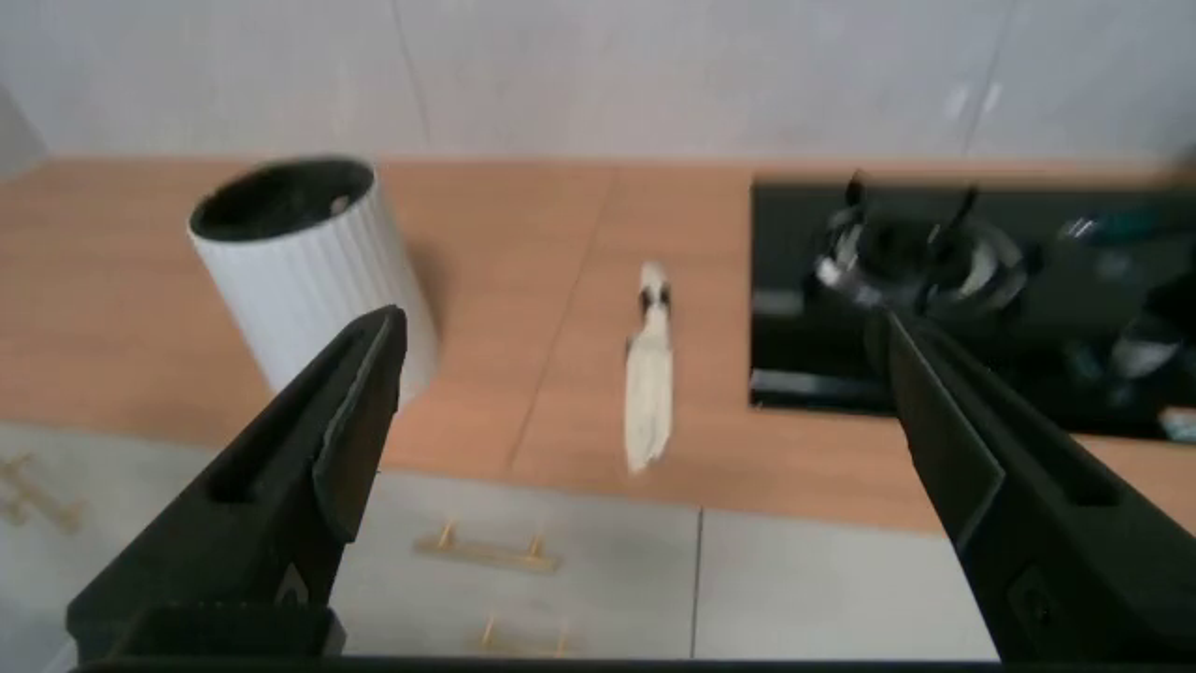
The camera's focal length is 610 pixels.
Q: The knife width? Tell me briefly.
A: My estimate is 4.3cm.
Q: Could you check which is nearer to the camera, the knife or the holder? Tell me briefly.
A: The holder is nearer the lens.
